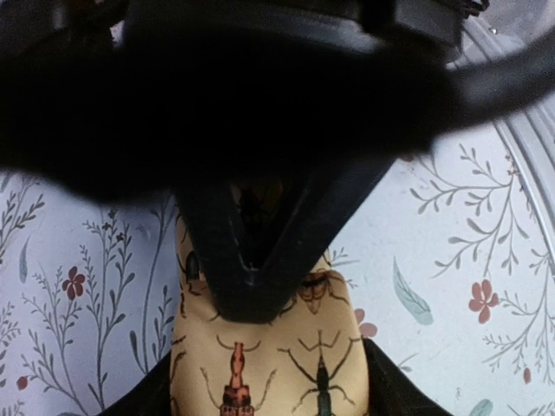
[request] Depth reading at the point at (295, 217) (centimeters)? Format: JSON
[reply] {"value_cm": 6.8}
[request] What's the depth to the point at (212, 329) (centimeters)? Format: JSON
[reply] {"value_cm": 7.9}
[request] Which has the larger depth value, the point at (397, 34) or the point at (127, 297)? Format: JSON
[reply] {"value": "point at (127, 297)"}
